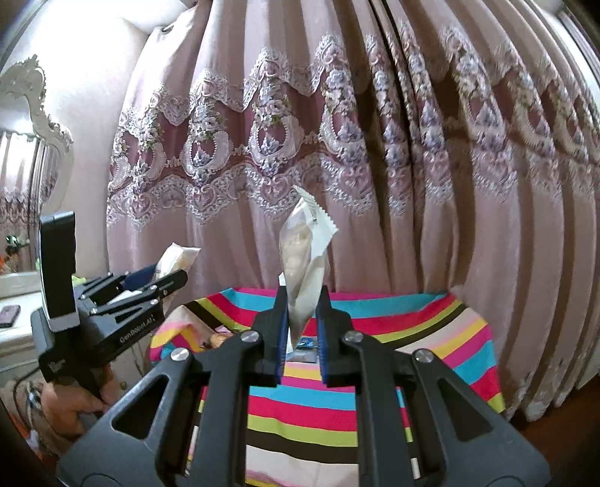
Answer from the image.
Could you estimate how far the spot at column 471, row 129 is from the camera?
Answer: 48.6cm
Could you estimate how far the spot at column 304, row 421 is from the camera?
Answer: 35.5cm
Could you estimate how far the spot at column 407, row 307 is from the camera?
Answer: 68.1cm
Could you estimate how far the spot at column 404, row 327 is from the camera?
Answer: 64.1cm
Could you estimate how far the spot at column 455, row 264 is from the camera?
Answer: 57.8cm
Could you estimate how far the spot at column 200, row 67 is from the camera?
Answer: 72.1cm
